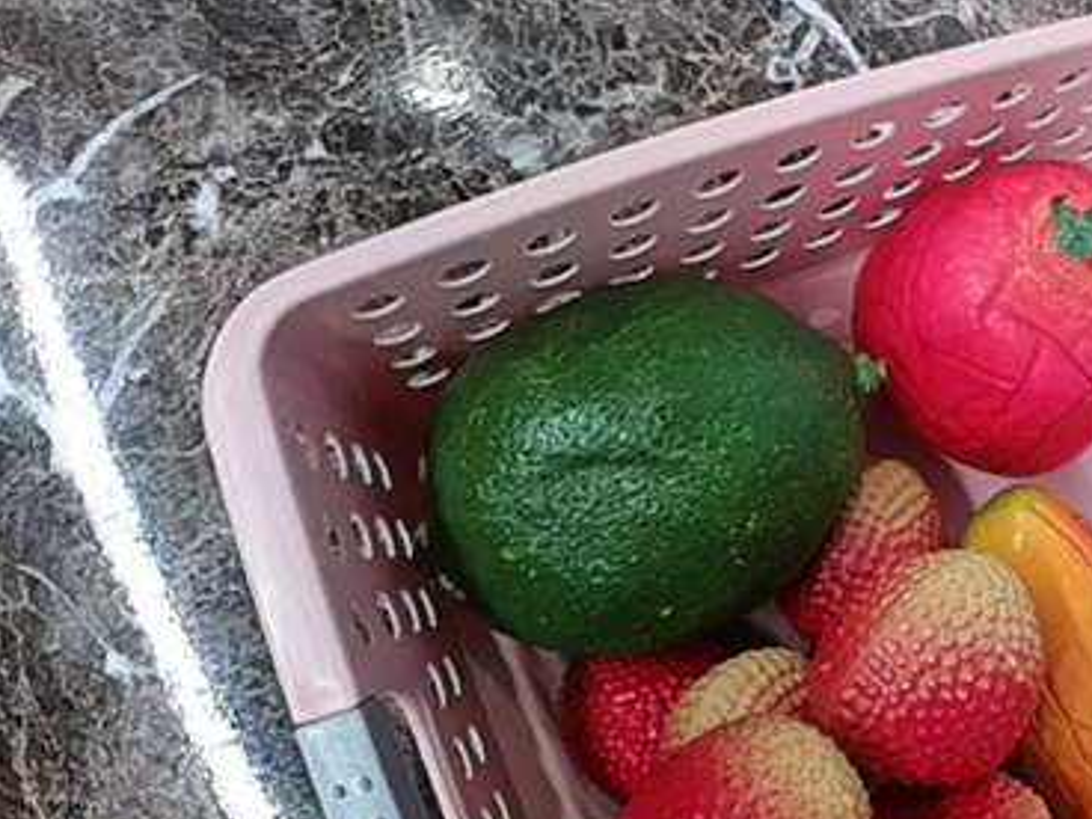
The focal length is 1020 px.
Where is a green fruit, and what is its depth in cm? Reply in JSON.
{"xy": [648, 464], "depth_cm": 16.1}
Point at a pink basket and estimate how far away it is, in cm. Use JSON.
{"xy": [268, 399], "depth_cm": 14.7}
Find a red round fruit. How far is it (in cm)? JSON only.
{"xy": [1010, 316], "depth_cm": 16.9}
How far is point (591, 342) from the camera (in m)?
0.169
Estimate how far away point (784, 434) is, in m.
0.162
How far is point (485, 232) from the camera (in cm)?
15.0
